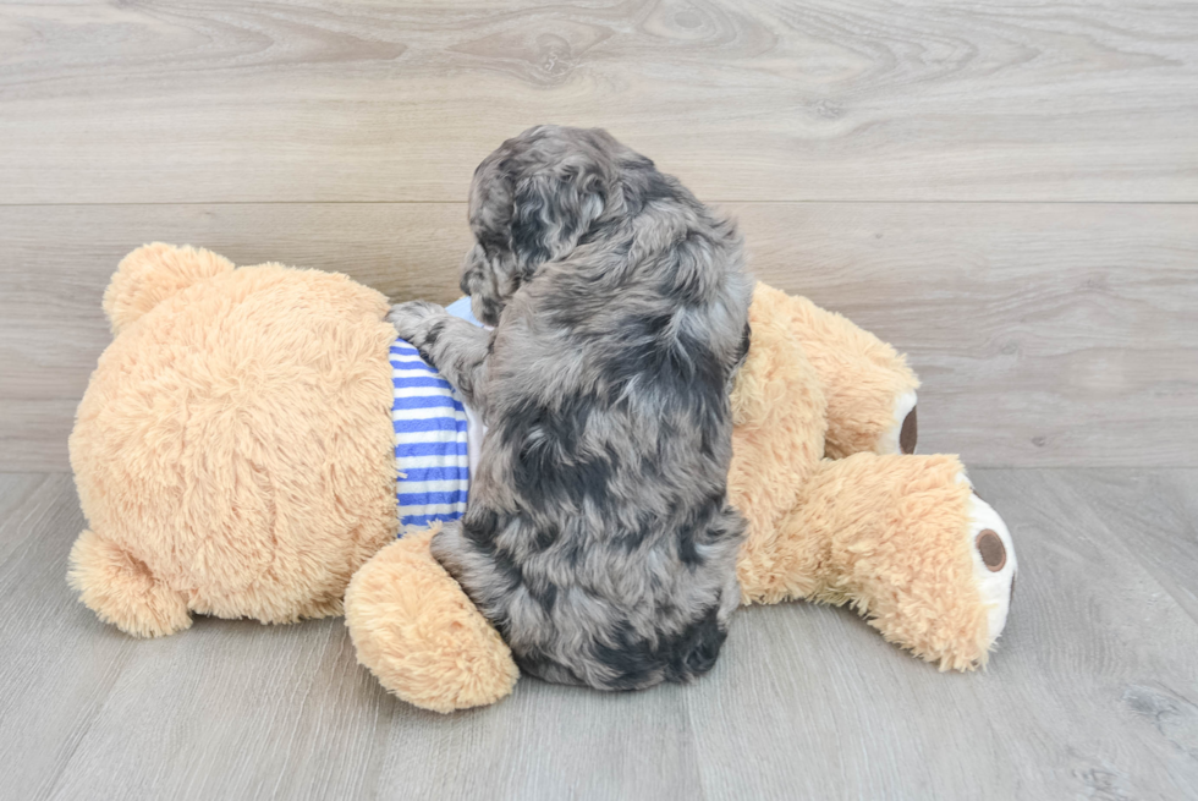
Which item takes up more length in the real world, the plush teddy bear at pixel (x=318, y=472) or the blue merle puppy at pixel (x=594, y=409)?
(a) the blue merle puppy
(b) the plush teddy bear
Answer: b
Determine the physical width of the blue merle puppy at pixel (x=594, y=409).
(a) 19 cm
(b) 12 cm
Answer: b
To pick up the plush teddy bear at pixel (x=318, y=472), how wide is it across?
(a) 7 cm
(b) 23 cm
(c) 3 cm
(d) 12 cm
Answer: b
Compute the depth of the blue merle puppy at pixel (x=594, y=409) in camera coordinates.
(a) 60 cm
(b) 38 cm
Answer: a
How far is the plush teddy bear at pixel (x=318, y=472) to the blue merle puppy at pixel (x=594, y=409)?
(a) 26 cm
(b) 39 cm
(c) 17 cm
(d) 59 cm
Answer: c
